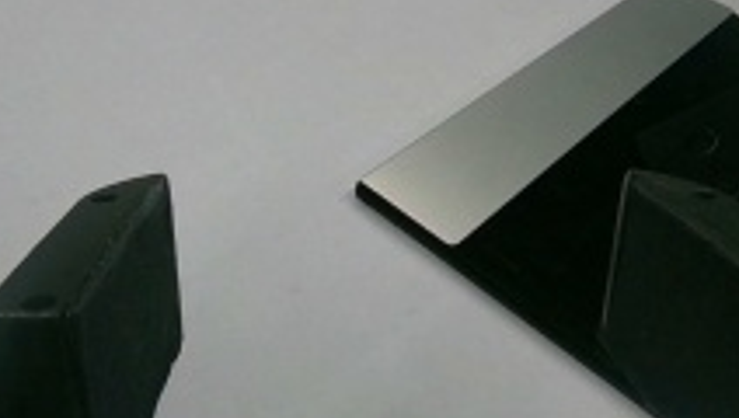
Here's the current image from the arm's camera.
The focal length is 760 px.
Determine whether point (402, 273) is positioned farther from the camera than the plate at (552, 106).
No
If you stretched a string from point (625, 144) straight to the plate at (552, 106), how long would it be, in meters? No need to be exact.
0.02 meters
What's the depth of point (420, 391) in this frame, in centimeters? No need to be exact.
15 centimeters
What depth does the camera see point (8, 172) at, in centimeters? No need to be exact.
18 centimeters
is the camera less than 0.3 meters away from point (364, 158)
Yes
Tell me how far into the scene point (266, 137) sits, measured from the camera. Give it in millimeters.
197 millimeters
